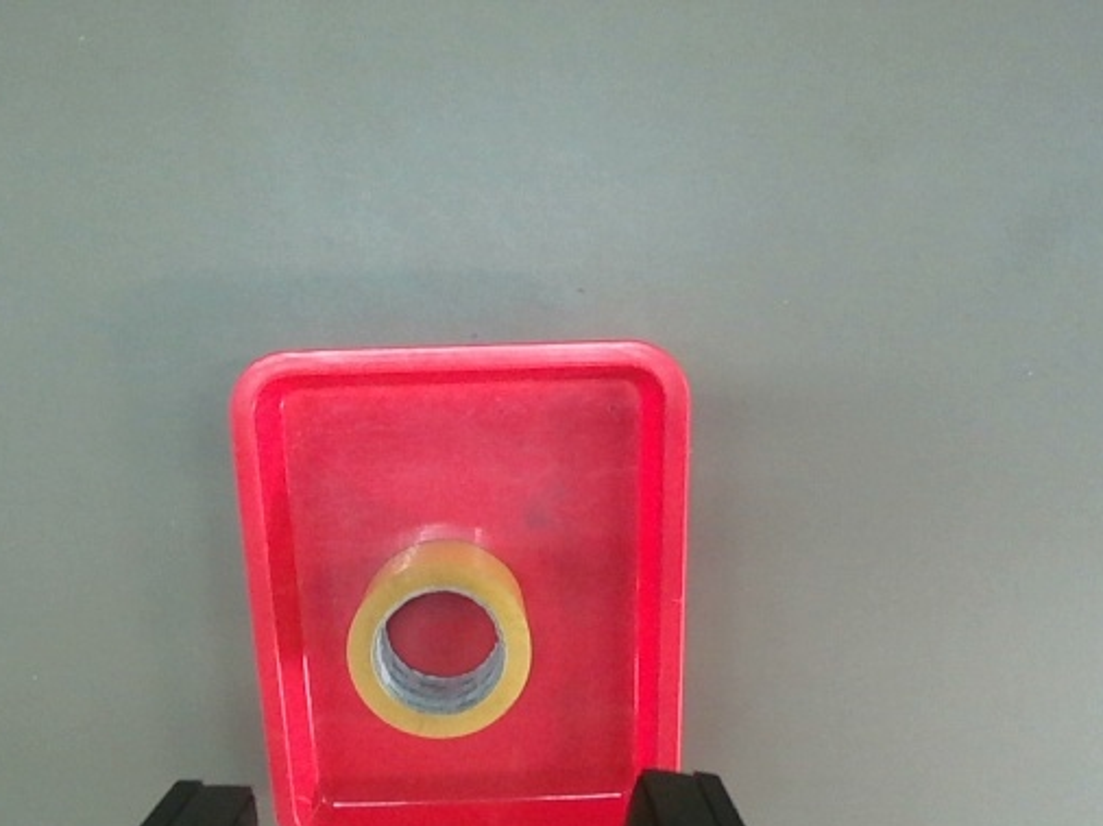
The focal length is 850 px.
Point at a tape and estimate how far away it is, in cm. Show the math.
Position in the image: (419, 702)
Opposite edges: (439, 541), (439, 737)
Size in the image = 737 − 541 = 196 px
Real size ≈ 11.9 cm
Depth = focal length × real size / size in the image = 850 × 11.9 / 196 = 51.6 cm
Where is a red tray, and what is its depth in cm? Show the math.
Position in the image: (530, 456)
Opposite edges: (252, 607), (683, 594)
Size in the image = √((683 − 252)² + (607 − 594)²) = 431 px
Real size ≈ 26.4 cm
Depth = focal length × real size / size in the image = 850 × 26.4 / 431 = 52.1 cm
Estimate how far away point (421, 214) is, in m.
0.486
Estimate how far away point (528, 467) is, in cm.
52.3
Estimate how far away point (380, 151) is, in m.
0.477
